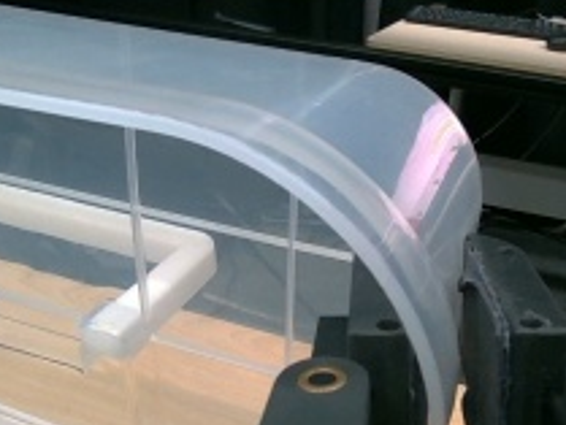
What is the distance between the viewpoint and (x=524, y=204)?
161.9 cm

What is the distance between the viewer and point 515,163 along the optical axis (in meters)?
1.602

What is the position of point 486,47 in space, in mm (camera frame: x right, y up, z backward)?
(408, 333, -1146)

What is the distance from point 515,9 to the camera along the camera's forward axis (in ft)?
4.846

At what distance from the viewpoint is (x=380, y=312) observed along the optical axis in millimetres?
82

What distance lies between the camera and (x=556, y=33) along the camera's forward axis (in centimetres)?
122.4

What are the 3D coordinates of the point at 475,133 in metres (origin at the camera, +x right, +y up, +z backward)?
(0.617, 0.254, -1.830)

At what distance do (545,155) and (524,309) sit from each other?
191.0 cm

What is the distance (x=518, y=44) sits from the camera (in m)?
1.179

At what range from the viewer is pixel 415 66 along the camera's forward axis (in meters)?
1.024

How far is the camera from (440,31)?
1277 millimetres

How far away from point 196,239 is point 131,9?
1578mm

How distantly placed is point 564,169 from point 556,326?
5.435 feet

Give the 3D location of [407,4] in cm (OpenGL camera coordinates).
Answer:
(39.4, 65.4, -183.6)

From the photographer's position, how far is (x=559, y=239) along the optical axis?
6.314 ft

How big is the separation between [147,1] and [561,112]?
122.7 cm
